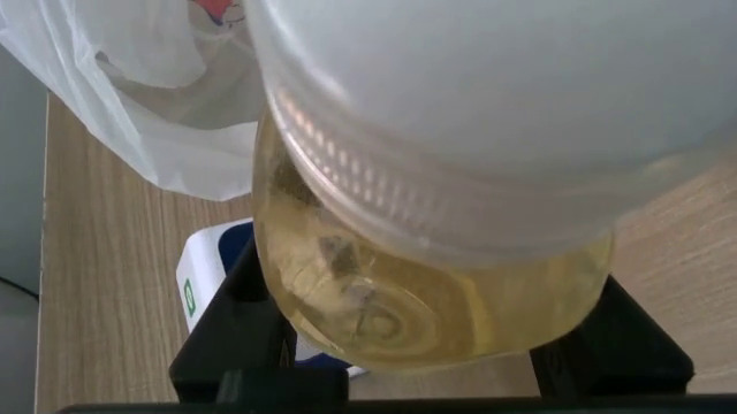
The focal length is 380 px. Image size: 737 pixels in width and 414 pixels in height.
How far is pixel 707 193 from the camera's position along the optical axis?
0.312 metres

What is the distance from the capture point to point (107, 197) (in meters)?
0.216

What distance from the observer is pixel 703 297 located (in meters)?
0.322

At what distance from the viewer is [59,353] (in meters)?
0.170

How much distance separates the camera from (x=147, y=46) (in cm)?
24.5

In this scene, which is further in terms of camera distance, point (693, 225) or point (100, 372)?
point (693, 225)

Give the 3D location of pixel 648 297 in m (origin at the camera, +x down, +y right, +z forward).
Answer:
(0.087, 0.268, 0.354)

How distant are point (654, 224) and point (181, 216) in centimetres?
40.0

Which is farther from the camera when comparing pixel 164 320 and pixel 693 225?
pixel 693 225

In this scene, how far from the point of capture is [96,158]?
8.86 inches

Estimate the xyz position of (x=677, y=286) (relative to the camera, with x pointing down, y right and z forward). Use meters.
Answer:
(0.074, 0.280, 0.336)

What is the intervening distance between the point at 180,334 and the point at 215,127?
0.382 ft

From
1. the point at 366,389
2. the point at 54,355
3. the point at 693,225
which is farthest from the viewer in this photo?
the point at 693,225

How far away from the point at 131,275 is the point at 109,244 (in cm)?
2.2

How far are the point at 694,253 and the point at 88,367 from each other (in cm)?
44.4

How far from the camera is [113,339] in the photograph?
18.1cm

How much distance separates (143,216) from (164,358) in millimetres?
82

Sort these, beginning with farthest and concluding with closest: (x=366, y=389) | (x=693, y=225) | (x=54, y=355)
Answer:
(x=693, y=225)
(x=366, y=389)
(x=54, y=355)

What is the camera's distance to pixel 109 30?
20.6cm

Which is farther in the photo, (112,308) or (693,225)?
(693,225)

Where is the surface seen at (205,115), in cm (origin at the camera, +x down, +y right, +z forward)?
(-5.6, -10.0, 23.2)

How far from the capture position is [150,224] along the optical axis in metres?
0.218

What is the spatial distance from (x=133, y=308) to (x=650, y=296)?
1.385 feet
